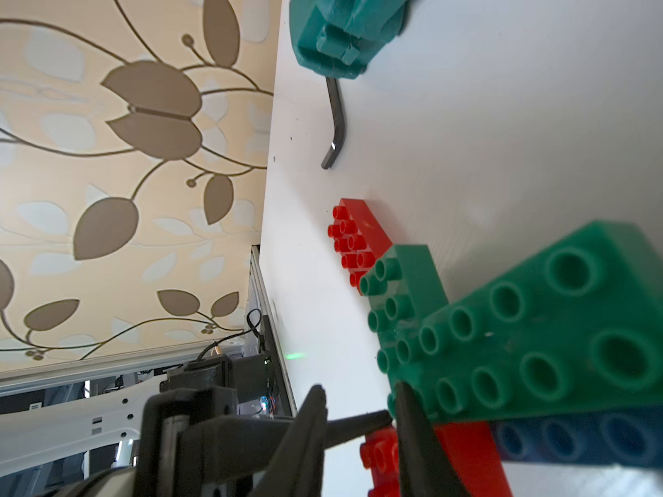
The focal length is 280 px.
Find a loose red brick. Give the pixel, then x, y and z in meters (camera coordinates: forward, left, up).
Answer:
(356, 237), at (0.166, -0.016, 0.007)

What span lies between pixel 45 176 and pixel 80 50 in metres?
0.204

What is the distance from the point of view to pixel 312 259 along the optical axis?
0.284 metres

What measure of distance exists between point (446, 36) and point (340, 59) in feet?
0.260

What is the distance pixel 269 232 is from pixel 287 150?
0.157 m

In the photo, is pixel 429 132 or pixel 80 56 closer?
pixel 429 132

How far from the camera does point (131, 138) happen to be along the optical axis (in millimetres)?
512

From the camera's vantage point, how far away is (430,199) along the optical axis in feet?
0.447

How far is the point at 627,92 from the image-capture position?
0.069 meters

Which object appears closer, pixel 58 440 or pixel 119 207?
pixel 58 440

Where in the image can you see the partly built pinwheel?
(554,344)

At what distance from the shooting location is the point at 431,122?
0.439ft

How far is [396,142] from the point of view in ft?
0.520

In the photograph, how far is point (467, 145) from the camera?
0.115 metres

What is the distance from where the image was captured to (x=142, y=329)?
0.720 m

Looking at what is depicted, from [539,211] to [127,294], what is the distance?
77.9 centimetres

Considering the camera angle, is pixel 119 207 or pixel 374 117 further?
pixel 119 207

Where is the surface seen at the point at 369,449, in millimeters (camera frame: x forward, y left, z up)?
(133, -19, -89)

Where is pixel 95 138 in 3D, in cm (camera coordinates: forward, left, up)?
(49.8, 39.2, 17.3)
